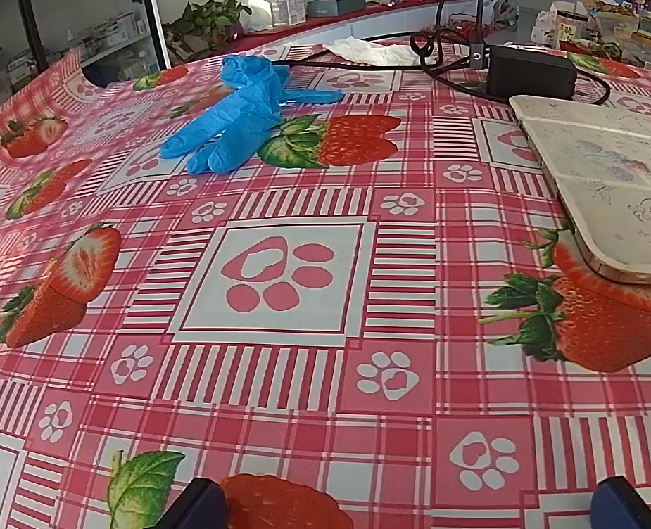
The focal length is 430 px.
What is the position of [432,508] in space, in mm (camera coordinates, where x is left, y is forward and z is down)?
(-26, 94, 62)

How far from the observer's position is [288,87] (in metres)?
0.352

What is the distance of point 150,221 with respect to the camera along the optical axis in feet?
0.726

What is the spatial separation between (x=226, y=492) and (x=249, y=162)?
0.189 metres

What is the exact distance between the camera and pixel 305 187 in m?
0.217

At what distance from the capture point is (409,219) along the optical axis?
186mm

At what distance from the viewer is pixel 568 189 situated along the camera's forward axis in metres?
0.176

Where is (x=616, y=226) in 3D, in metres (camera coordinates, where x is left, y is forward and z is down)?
(-0.119, 0.152, -0.022)

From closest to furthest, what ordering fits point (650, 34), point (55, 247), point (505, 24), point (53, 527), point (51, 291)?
point (53, 527) → point (51, 291) → point (55, 247) → point (650, 34) → point (505, 24)

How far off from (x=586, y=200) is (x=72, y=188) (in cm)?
33.5

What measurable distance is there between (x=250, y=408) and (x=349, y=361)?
0.035 m

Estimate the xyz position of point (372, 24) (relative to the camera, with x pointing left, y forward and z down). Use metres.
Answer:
(-0.197, 2.245, -1.421)

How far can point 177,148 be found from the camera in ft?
0.881

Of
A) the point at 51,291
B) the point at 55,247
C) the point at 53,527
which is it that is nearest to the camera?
the point at 53,527

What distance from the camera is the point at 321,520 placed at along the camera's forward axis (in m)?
0.097

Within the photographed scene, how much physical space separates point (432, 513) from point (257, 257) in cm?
12.2

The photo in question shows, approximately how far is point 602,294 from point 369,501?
0.116m

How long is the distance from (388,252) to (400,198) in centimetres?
4.0

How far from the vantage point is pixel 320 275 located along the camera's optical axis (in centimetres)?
16.7

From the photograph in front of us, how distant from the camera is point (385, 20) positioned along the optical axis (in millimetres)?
2293

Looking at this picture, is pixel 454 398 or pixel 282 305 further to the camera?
pixel 282 305

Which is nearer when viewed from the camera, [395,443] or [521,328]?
[395,443]

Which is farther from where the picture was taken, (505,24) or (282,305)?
(505,24)
